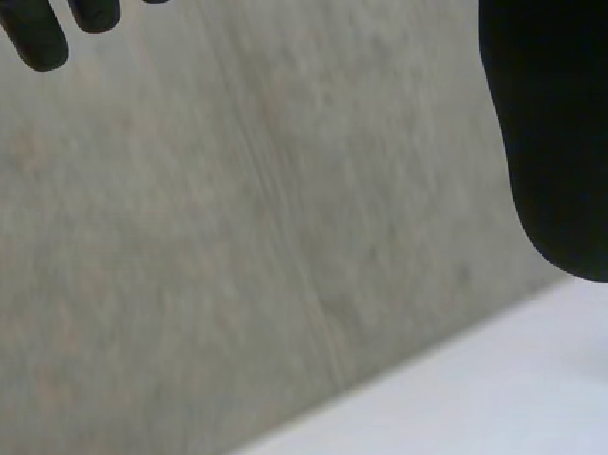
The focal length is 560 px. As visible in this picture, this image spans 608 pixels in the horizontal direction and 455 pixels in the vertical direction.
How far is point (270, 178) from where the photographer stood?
2.195ft

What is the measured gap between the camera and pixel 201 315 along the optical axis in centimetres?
64.0

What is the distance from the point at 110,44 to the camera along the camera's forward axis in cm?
59.8

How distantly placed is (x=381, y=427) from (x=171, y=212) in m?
0.32

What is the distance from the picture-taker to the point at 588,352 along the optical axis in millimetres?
608

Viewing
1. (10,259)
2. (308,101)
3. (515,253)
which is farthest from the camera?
(515,253)

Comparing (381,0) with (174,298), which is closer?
(174,298)

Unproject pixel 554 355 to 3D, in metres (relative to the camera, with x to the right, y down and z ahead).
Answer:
(0.267, 0.136, 0.624)

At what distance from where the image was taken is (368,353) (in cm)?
71.8

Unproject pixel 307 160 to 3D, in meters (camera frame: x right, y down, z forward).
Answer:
(0.003, -0.084, 0.686)

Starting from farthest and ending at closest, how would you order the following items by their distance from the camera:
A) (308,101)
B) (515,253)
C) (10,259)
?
(515,253)
(308,101)
(10,259)

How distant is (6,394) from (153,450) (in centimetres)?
16.9

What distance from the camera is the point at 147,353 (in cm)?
61.9

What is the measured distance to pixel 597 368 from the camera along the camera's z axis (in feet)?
1.87

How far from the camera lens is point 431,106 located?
75.0 cm

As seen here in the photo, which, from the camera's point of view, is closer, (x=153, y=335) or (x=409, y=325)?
(x=153, y=335)

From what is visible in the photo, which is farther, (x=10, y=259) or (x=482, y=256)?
(x=482, y=256)

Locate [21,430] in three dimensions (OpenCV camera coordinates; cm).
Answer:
(-29.6, 21.3, 57.2)

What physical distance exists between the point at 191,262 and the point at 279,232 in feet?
0.37

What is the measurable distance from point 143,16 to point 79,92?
11.6cm

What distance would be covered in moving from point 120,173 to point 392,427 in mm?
396

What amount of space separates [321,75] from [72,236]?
1.167 feet

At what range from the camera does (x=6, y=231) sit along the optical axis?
56.3 centimetres
